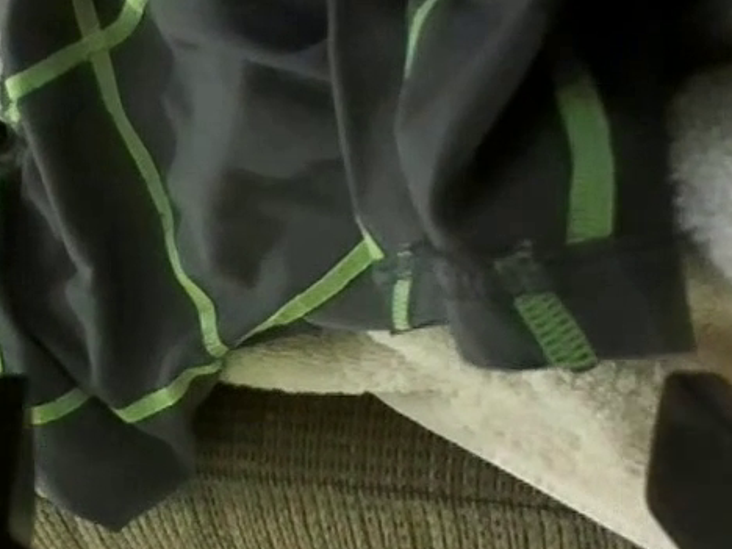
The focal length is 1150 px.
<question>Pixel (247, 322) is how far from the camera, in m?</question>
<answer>Pixel (247, 322) is at a depth of 0.356 m.</answer>
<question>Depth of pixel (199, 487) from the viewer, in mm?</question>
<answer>Pixel (199, 487) sits 440 mm from the camera.</answer>
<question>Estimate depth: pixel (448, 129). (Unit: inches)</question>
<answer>The depth of pixel (448, 129) is 7.7 in.</answer>
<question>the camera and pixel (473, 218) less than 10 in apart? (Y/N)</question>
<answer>Y.</answer>
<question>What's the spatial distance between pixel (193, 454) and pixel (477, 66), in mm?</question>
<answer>Straight-line distance, pixel (193, 454) to pixel (477, 66): 245 mm.</answer>
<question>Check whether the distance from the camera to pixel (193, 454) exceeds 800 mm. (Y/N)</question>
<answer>N.</answer>
